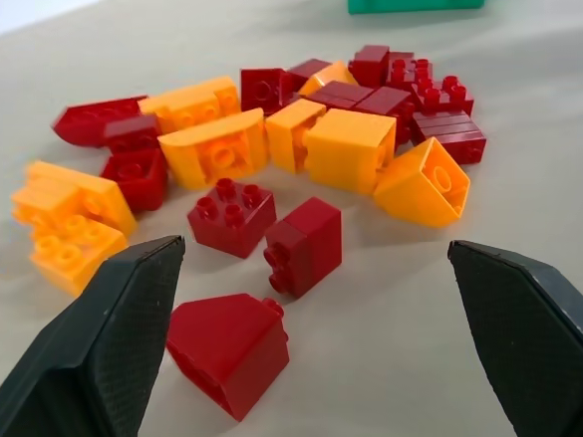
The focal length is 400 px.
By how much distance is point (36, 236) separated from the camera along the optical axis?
17.8 cm

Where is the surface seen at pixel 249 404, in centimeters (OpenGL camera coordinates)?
(-1.3, -6.0, -12.4)

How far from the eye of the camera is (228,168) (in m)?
0.22

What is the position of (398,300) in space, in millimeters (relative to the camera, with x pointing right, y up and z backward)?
(41, -32, -152)

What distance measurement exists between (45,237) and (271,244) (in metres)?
0.11

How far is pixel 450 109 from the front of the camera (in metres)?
0.23

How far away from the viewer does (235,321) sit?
0.12m

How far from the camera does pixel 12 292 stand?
0.598 feet

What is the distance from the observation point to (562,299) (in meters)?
0.07

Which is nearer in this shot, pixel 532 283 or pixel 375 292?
pixel 532 283

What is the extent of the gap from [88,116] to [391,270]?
22.9 cm

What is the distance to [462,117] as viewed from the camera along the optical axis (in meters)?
0.22

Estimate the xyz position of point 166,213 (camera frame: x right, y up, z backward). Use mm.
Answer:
(-66, 3, -208)

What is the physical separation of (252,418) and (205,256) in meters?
0.08

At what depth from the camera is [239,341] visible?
11.6 cm

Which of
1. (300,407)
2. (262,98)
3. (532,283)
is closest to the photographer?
(532,283)

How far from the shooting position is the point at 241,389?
4.63 inches

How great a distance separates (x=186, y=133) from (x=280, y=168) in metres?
0.06

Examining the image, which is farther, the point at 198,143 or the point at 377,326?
the point at 198,143

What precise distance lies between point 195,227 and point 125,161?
63 millimetres

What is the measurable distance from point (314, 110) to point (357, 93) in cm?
3.3

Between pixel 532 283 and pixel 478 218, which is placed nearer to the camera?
pixel 532 283

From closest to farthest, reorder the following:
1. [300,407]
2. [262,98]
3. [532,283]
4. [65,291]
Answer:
[532,283], [300,407], [65,291], [262,98]
